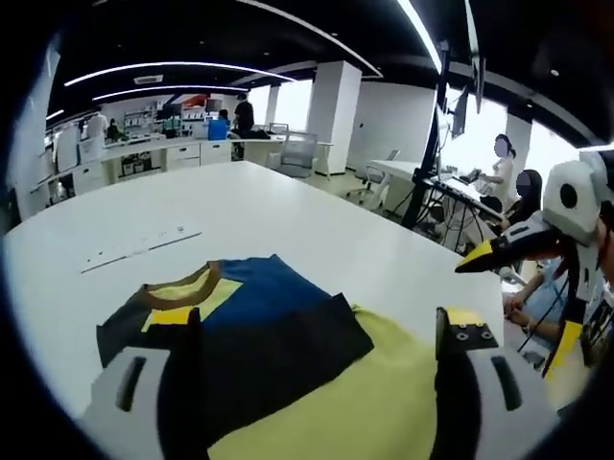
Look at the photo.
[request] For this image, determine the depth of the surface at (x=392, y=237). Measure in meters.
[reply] 0.480 m
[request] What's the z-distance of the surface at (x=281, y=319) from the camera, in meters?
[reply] 0.227 m
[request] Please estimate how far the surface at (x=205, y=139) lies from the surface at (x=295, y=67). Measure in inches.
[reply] 148.7 in
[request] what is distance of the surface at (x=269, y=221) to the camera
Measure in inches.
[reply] 17.9 in
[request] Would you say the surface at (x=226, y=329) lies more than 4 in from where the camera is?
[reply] yes
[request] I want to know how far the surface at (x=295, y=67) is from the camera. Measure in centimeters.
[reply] 413.4 cm
